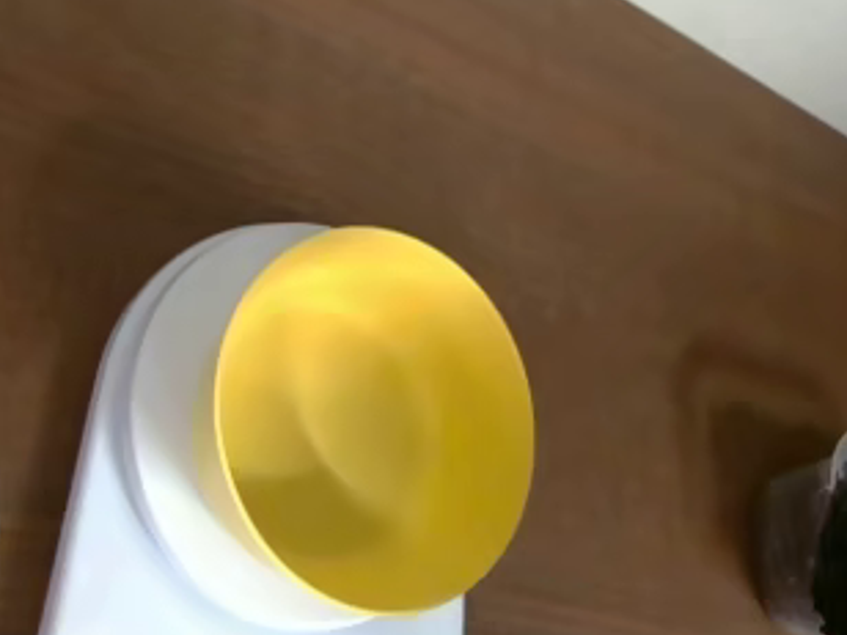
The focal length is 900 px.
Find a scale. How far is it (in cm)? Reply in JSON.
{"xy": [133, 630], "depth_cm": 27.0}
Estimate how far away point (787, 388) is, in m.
0.56
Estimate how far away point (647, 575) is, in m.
0.43
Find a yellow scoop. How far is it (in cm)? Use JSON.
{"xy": [372, 383], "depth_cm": 32.9}
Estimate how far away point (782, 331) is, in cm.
58.1
